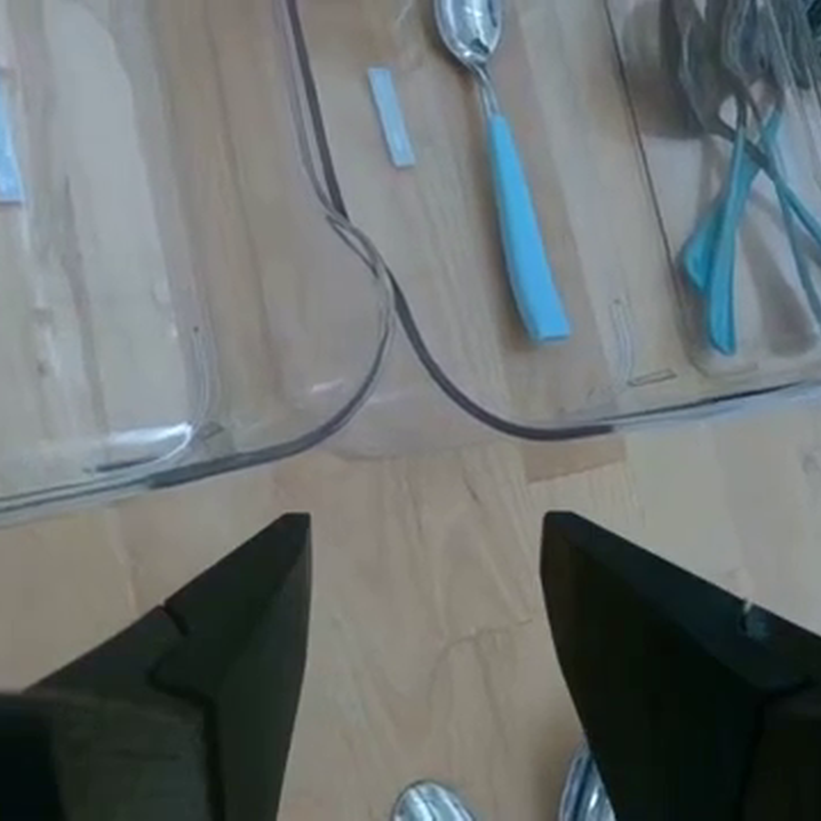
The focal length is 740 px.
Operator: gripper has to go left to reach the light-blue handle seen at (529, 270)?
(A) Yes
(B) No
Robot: (B) No
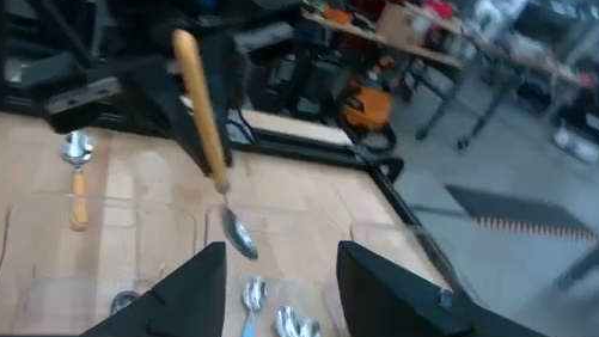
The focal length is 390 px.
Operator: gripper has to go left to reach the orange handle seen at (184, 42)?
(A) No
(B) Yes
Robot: (B) Yes
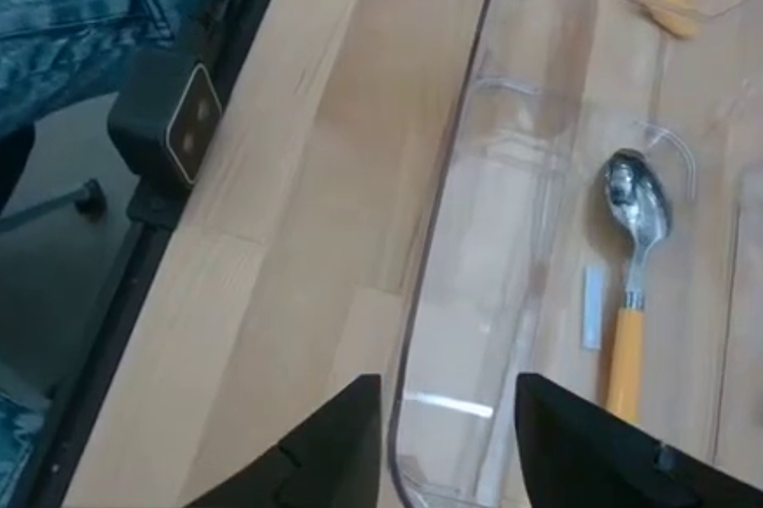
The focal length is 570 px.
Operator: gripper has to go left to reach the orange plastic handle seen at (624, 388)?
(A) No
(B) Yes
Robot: (A) No
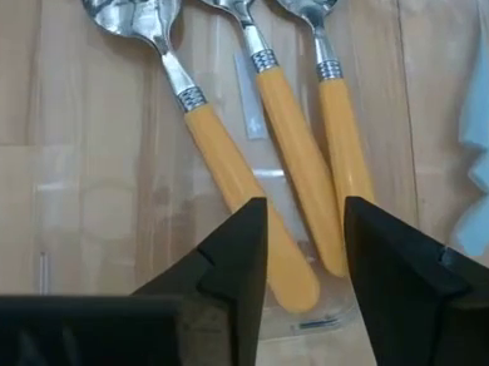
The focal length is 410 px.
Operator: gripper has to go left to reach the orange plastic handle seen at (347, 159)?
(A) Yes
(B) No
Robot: (B) No
